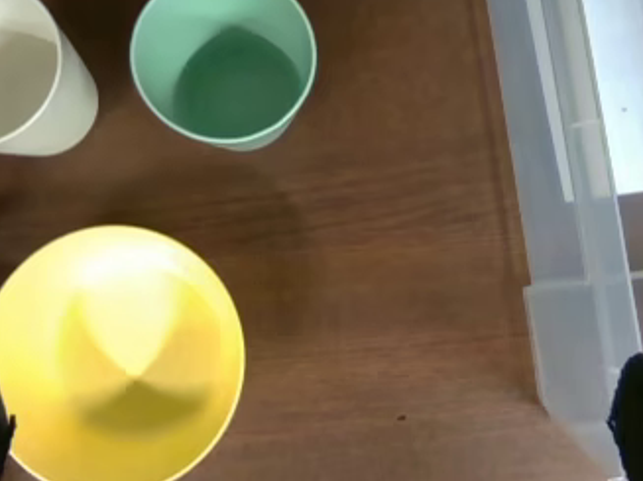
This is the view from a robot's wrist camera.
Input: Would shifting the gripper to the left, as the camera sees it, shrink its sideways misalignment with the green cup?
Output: yes
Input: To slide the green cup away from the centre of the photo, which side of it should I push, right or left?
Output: right
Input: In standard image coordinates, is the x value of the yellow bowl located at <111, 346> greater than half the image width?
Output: no
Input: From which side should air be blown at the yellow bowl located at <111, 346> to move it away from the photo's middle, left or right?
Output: right
